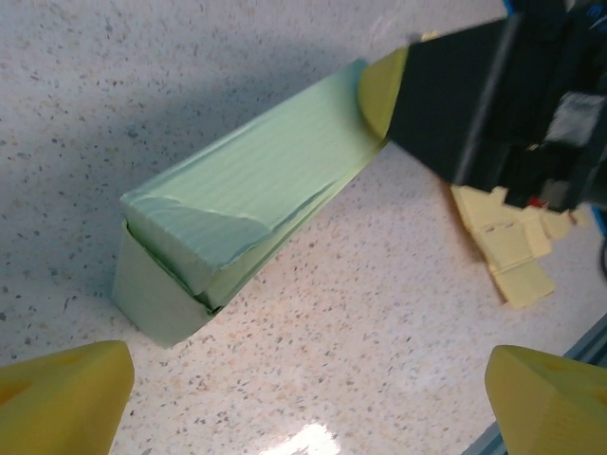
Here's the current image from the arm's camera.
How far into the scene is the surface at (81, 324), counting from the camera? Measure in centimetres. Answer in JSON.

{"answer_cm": 17.9}

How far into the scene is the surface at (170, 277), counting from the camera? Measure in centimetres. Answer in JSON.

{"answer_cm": 11.3}

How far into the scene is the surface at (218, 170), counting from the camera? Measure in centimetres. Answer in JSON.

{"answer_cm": 12.2}

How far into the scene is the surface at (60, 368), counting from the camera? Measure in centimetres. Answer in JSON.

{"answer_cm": 7.4}

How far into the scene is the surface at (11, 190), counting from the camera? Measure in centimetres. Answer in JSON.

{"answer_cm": 17.9}

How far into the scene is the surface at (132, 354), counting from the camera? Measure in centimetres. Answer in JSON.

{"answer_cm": 18.7}

